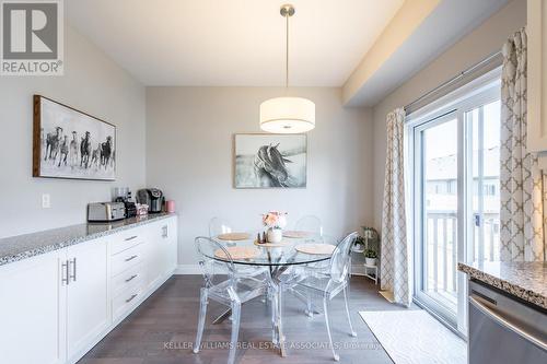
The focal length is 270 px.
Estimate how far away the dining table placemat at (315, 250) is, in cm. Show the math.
Edge pixels: (295, 249), (334, 249)
Actual size: about 35.0 cm
Apparent size = 334 - 295 = 39 px
Depth = focal length * actual size / apparent size = 270 * 35.0 / 39 = 242.3 cm
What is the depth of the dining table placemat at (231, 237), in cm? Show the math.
Edge pixels: (217, 236), (249, 236)
Actual size: about 33.7 cm
Apparent size = 249 - 217 = 32 px
Depth = focal length * actual size / apparent size = 270 * 33.7 / 32 = 284.3 cm
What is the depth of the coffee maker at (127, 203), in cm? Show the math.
Edge pixels: (119, 187), (129, 217)
Actual size: about 37.4 cm
Apparent size = sqrt((129 - 119)^2 + (217 - 187)^2) = 32 px
Depth = focal length * actual size / apparent size = 270 * 37.4 / 32 = 315.6 cm
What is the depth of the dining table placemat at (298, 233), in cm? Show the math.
Edge pixels: (282, 234), (309, 234)
Actual size: about 30.5 cm
Apparent size = 309 - 282 = 27 px
Depth = focal length * actual size / apparent size = 270 * 30.5 / 27 = 305.0 cm
